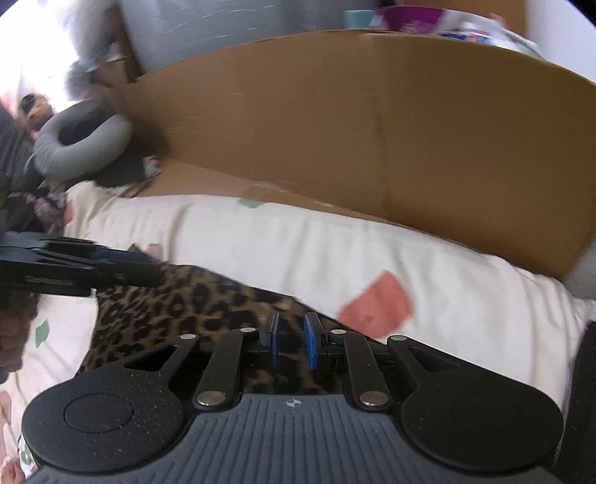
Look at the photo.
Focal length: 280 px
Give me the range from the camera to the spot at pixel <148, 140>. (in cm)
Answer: 55.5 centimetres
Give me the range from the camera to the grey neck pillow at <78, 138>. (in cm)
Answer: 45.2 centimetres
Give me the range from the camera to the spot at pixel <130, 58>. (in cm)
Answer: 39.8 centimetres
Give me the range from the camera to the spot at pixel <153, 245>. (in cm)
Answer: 33.5 centimetres
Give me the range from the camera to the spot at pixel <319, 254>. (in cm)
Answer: 27.7 centimetres
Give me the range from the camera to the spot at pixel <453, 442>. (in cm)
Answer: 3.9 centimetres
